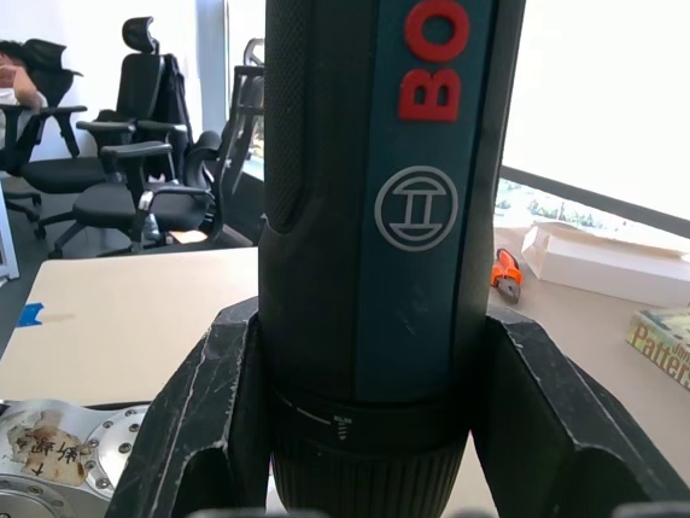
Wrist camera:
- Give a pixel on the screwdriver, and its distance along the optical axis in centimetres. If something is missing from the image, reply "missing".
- (392, 215), 6.3cm
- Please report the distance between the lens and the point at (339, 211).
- about 6.3cm
